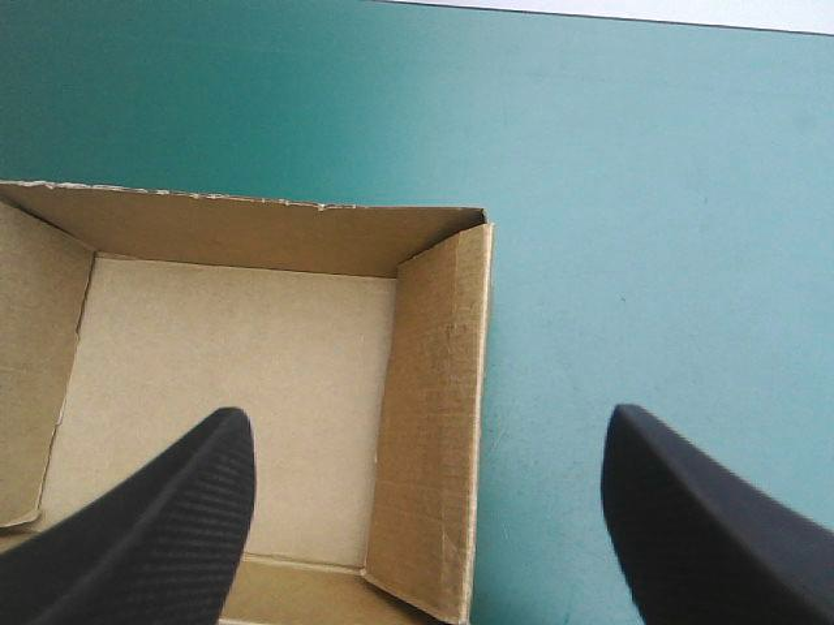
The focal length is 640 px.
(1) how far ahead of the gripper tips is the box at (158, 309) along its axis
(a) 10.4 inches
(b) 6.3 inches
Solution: a
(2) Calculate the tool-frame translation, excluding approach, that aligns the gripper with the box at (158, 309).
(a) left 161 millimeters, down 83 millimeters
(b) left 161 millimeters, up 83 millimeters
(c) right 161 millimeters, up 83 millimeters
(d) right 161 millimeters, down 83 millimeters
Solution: a
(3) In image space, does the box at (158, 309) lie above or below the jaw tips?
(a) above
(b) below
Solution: a
